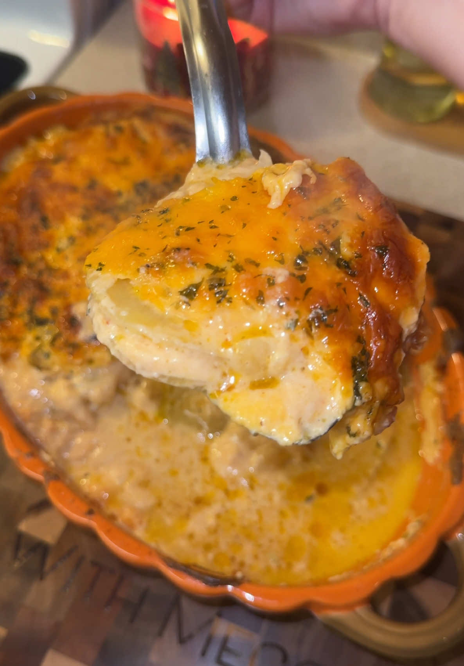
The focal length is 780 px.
Prompt: Is the distance from the camera to point 223,499 smaller than the distance from the camera to the scooped portion of scalloped potatoes at 269,296? (yes/no)
Response: no

Prompt: Could you estimate how far point 218,549 is from the camera? Round it.
Response: approximately 27 centimetres

Prompt: Judging from the image, how far is the scooped portion of scalloped potatoes at 269,296 from point 218,549? Round it.
Response: approximately 10 centimetres

Prompt: Which is farther away in this picture, point 144,251 or point 207,417?
Response: point 207,417

Prompt: Calculate the distance from point 207,417 to point 223,499. Round it.
Response: approximately 3 centimetres

